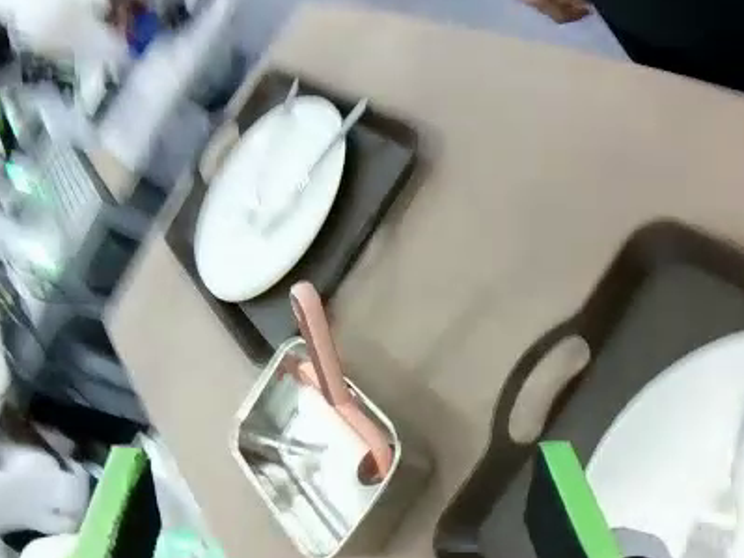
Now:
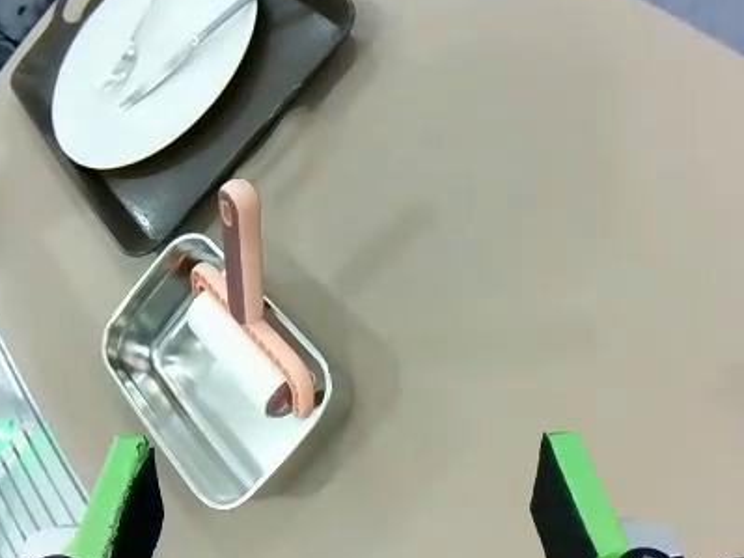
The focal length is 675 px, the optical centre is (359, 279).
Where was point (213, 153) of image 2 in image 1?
[322, 275]
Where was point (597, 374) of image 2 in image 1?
[638, 411]
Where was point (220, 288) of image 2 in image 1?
[315, 379]
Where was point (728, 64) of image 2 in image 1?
[731, 96]
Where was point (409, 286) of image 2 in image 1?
[477, 360]
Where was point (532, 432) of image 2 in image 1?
hidden
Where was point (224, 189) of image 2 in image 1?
[290, 293]
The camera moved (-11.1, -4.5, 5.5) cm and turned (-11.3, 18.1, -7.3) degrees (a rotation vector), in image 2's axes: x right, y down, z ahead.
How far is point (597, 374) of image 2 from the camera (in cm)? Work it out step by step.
In image 1: (638, 411)
Lens distortion: too large to triangulate
Estimated depth ≈ 40.0 cm
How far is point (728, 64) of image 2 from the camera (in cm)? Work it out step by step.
In image 1: (731, 96)
Lens distortion: too large to triangulate
Estimated depth ≈ 41.5 cm
